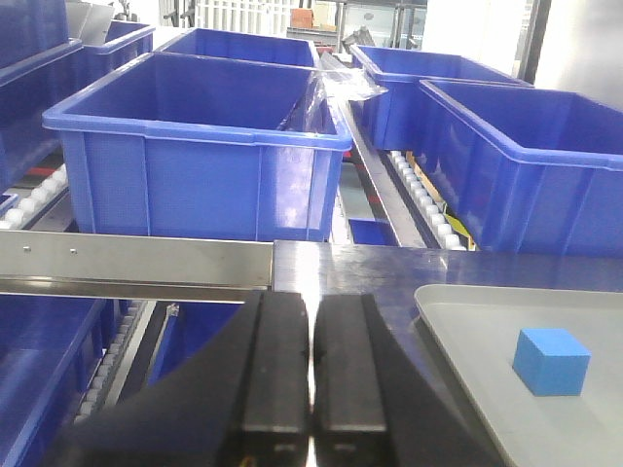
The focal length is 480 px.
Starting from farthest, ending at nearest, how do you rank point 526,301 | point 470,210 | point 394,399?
point 470,210
point 526,301
point 394,399

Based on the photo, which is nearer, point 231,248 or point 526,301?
point 526,301

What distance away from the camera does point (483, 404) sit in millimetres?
332

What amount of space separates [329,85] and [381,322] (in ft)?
2.443

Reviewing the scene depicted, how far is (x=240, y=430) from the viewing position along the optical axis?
0.072m

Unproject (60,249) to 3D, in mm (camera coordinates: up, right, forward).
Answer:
(-47, -297, 600)

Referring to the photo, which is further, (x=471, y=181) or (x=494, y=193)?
(x=471, y=181)

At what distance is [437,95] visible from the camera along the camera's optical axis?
85.8cm

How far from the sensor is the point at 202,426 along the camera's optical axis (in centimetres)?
6.5

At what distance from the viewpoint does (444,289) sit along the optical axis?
1.527 feet

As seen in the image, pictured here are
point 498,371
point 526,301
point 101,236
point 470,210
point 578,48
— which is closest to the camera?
point 498,371

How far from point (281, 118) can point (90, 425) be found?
94.7 cm

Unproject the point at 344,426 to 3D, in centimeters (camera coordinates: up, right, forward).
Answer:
(-3.2, 0.6, 7.3)

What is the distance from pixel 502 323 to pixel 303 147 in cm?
28.0

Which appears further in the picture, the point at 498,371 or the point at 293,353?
the point at 498,371

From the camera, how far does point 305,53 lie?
133.9 cm

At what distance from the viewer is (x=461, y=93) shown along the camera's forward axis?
0.978m

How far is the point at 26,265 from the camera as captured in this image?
1.992 ft

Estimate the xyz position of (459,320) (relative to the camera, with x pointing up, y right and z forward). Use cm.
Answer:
(-9.8, 14.2, 43.5)

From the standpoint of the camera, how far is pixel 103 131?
536mm

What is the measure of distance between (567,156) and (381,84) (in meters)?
0.493

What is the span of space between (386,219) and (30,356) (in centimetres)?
75.9

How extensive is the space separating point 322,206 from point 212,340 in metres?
0.515
